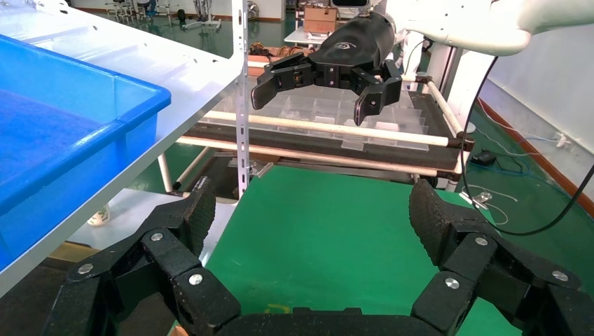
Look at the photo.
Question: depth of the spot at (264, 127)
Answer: 43.4 in

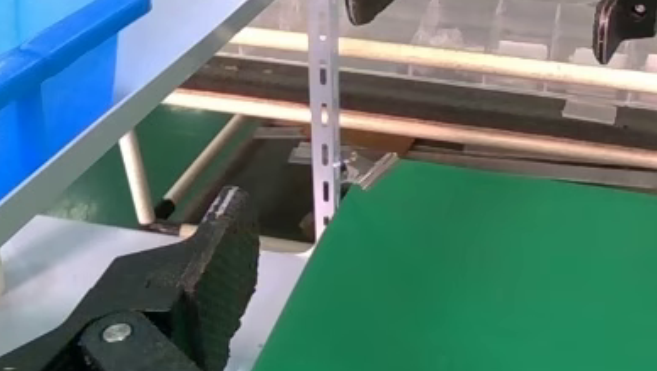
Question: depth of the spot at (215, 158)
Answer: 64.7 in

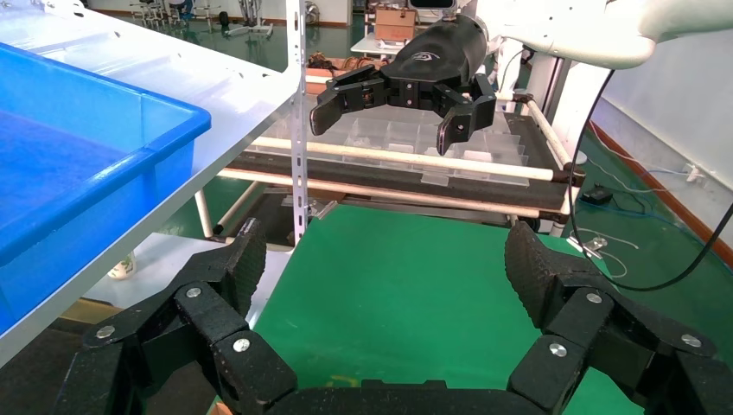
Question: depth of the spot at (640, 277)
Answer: 76.0 in

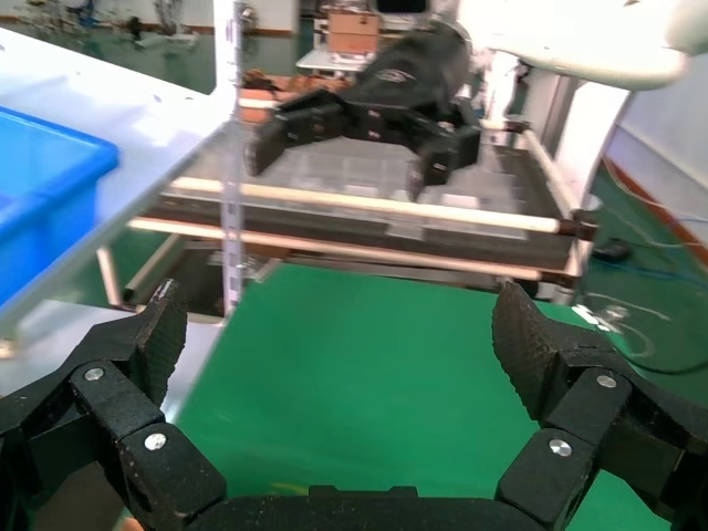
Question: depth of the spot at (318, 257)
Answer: 42.3 in

